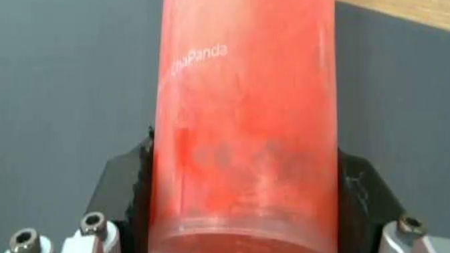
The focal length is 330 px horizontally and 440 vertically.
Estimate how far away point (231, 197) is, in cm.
9.1
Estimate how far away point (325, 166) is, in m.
0.100
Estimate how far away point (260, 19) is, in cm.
9.8
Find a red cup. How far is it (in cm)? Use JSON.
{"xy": [244, 191], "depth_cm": 9.1}
